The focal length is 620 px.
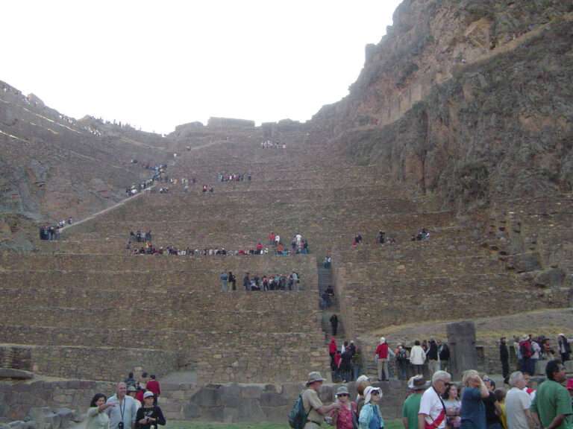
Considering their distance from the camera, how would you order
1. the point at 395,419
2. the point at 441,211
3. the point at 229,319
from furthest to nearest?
the point at 441,211 → the point at 229,319 → the point at 395,419

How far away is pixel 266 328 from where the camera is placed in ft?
74.1

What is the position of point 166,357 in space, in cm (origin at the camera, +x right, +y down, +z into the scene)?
(-389, 467, 2019)

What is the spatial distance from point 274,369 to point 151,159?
3617cm

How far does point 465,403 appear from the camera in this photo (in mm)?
7086

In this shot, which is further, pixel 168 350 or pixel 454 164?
pixel 454 164

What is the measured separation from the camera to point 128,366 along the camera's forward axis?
1925 centimetres

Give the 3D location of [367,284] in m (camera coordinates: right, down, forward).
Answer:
(2.93, 2.53, 22.50)

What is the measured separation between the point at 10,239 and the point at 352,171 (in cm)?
2094

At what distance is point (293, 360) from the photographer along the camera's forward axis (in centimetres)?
1848

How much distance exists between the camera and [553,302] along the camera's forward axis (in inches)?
813

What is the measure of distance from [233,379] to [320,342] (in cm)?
313

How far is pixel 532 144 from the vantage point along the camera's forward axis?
27750mm

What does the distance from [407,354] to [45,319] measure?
47.3 feet

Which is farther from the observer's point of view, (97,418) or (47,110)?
(47,110)

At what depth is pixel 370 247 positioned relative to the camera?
85.8 feet

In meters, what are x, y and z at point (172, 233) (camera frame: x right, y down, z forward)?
(-5.99, 1.00, 32.69)

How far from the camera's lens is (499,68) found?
105ft

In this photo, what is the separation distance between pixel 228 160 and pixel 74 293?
23.9m

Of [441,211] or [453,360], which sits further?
[441,211]

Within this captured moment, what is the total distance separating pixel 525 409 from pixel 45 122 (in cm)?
4334

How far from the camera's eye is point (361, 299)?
71.4 feet

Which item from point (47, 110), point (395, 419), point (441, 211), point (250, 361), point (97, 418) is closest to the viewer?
point (97, 418)
